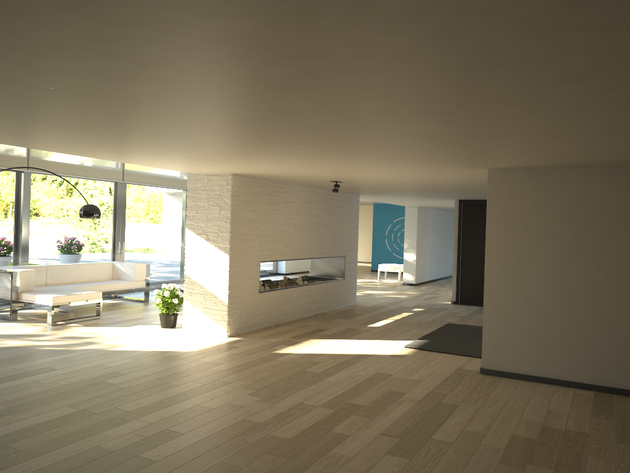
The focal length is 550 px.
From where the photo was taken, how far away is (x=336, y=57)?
1983 millimetres

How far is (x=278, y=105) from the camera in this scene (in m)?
2.79

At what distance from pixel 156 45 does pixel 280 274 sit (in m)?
13.4

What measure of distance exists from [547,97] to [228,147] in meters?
2.57

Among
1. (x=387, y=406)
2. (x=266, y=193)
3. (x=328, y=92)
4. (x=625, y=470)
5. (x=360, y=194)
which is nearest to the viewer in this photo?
(x=328, y=92)

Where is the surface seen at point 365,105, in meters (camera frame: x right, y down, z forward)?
(0.25, -0.62, 2.72)

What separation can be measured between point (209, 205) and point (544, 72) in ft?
16.6

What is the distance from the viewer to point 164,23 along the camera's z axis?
5.58 ft

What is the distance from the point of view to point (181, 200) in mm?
11609

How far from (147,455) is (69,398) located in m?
1.31

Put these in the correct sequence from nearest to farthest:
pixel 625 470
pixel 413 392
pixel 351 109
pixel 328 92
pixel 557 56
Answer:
pixel 557 56 < pixel 328 92 < pixel 351 109 < pixel 625 470 < pixel 413 392

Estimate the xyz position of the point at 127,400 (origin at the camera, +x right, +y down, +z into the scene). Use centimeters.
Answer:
(-141, 128, 410)

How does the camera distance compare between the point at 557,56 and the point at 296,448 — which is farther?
the point at 296,448

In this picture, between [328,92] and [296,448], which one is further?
[296,448]

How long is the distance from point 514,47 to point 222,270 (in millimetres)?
5148

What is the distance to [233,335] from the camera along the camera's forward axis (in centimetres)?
659

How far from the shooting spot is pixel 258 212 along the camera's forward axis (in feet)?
22.9

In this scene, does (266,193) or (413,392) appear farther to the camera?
(266,193)

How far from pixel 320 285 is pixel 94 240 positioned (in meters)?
4.22

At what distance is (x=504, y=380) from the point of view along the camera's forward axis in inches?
196

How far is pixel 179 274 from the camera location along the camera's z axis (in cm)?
1164

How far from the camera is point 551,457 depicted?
10.8ft

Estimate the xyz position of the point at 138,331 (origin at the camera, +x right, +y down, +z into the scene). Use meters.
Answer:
(-2.17, 1.25, 6.68)
